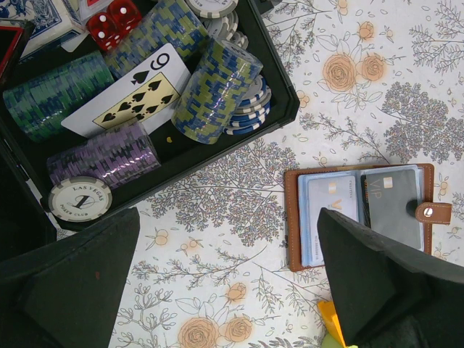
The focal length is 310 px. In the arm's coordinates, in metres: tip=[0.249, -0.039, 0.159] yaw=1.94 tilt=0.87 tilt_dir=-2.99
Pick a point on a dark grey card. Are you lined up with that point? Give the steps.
Dark grey card: at (392, 188)
Going straight down, the gripper lands at: (192, 192)
Gap right in the picture ~ 0.204 m
Gap up in the picture ~ 0.003 m
Picture right, in the arm's axes = (cos(yaw), sin(yaw)) = (cos(1.94), sin(1.94)) = (-0.361, 0.933)
Picture up, in the arm's axes = (-sin(yaw), cos(yaw)) = (-0.933, -0.361)
Move = gap right * picture right + gap up * picture up = 0.204 * (-0.361, 0.933) + 0.003 * (-0.933, -0.361) = (-0.076, 0.189) m
Target = tip + move = (0.249, -0.039) + (-0.076, 0.189) = (0.173, 0.150) m
Length of the move = sqrt((-0.076)**2 + 0.189**2) = 0.204 m
Lined up (within 0.02 m)? 0.204 >= 0.02, so no
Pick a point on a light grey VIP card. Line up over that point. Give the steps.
Light grey VIP card: at (332, 195)
Going straight down, the gripper lands at: (192, 192)
Gap right in the picture ~ 0.143 m
Gap up in the picture ~ -0.004 m
Picture right, in the arm's axes = (cos(yaw), sin(yaw)) = (cos(1.94), sin(1.94)) = (-0.361, 0.933)
Picture up, in the arm's axes = (-sin(yaw), cos(yaw)) = (-0.933, -0.361)
Move = gap right * picture right + gap up * picture up = 0.143 * (-0.361, 0.933) + (-0.004) * (-0.933, -0.361) = (-0.048, 0.135) m
Target = tip + move = (0.249, -0.039) + (-0.048, 0.135) = (0.201, 0.096) m
Length of the move = sqrt((-0.048)**2 + 0.135**2) = 0.143 m
Lined up to begin with (within 0.02 m)? 0.143 >= 0.02, so no
